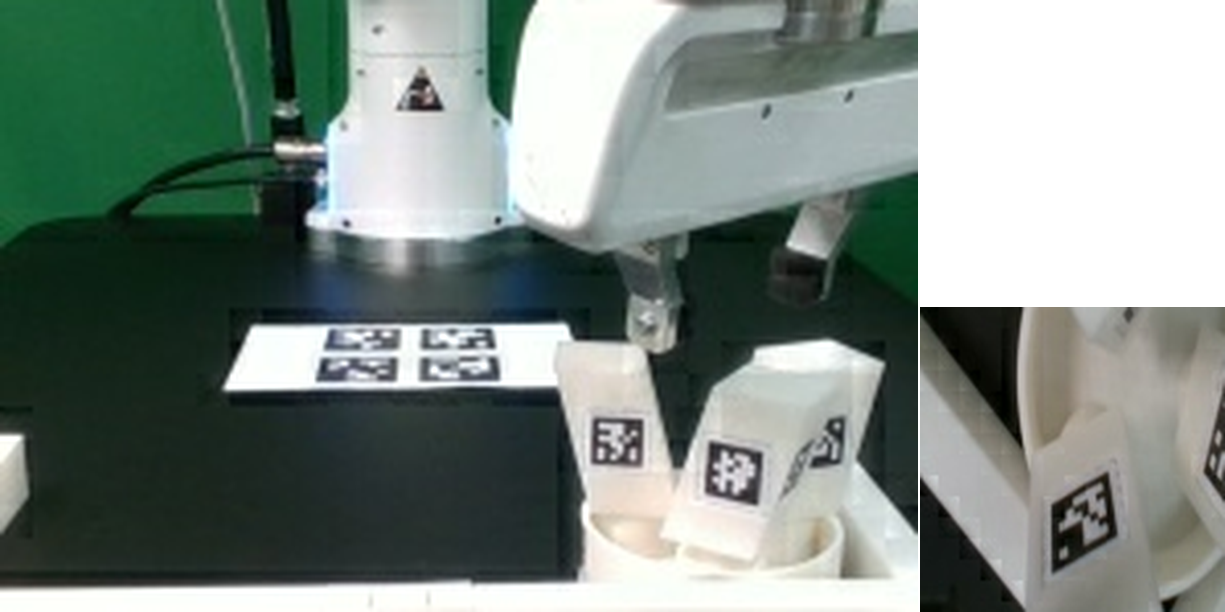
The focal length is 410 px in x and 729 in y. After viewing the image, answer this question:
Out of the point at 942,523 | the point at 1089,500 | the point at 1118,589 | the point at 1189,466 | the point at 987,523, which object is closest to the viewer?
the point at 1118,589

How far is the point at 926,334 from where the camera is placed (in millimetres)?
185

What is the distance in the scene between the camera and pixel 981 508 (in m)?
0.172

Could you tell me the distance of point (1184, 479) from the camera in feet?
0.500

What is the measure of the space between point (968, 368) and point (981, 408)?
15mm

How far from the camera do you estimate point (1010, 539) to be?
17.4 cm

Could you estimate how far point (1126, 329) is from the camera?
5.15 inches

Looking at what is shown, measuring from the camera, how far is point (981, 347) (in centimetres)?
19.3

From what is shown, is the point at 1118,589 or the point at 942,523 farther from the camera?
the point at 942,523

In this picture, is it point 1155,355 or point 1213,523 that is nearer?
point 1213,523

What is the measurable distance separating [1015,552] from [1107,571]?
0.072 metres

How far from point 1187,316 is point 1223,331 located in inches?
0.64

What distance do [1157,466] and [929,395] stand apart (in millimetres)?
97

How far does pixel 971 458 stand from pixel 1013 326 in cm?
4.2

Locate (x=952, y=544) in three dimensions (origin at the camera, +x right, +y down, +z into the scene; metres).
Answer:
(-0.057, 0.023, 0.209)

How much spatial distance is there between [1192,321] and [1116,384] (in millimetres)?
37

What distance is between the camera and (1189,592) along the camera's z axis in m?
0.196

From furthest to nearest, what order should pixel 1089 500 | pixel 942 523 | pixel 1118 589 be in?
pixel 942 523
pixel 1089 500
pixel 1118 589

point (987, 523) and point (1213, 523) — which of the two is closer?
point (1213, 523)

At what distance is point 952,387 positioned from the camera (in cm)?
17.8

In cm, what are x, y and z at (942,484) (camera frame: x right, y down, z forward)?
(-5.1, 0.5, 17.2)

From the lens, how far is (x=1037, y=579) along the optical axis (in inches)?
4.74

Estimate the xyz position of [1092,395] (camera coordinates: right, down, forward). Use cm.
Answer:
(0.9, -1.6, 18.3)
